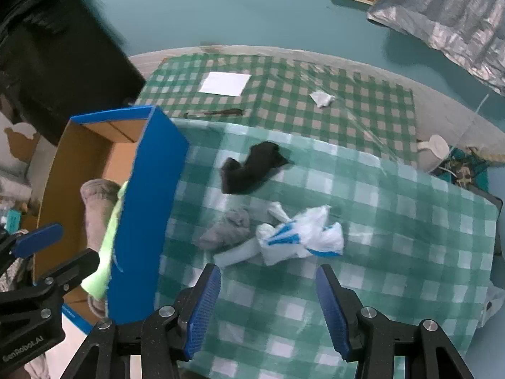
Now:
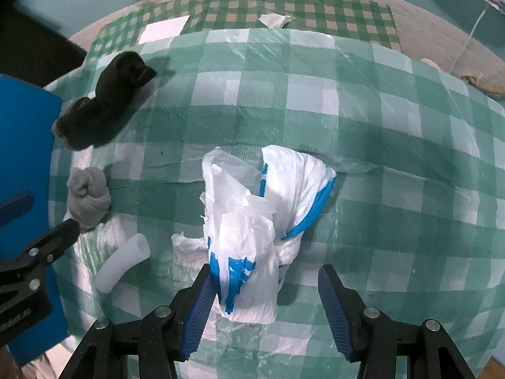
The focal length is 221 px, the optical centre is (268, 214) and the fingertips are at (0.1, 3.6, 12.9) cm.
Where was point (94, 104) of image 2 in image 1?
[251, 172]
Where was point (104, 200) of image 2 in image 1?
[248, 231]
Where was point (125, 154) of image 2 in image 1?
[259, 205]
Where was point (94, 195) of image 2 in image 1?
[245, 227]
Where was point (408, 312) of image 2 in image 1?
[403, 314]
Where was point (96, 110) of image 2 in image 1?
[250, 176]
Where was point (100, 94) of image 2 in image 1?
[256, 168]
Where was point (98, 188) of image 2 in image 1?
[247, 223]
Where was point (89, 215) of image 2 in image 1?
[238, 238]
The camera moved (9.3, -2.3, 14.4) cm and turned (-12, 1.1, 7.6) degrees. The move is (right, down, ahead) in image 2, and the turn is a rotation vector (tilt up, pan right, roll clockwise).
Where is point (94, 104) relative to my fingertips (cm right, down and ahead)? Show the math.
In image 1: (251, 172)
Lens distortion: too large to triangulate
Depth by eye ≈ 11.3 cm
Right of the camera ≈ -13.3 cm
Down from the camera ≈ -8.4 cm
Offset = (right, down, depth) − fingertips = (-13.3, -8.4, 11.3) − (0.1, 3.6, 12.9) = (-13.4, -12.0, -1.6) cm
Between the fingers? no
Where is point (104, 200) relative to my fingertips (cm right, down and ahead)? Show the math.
In image 1: (248, 231)
Lens distortion: too large to triangulate
Depth by eye ≈ 13.4 cm
Right of the camera ≈ -12.5 cm
Down from the camera ≈ -1.1 cm
Offset = (right, down, depth) − fingertips = (-12.5, -1.1, 13.4) − (0.1, 3.6, 12.9) = (-12.6, -4.7, 0.5) cm
Between the fingers? no
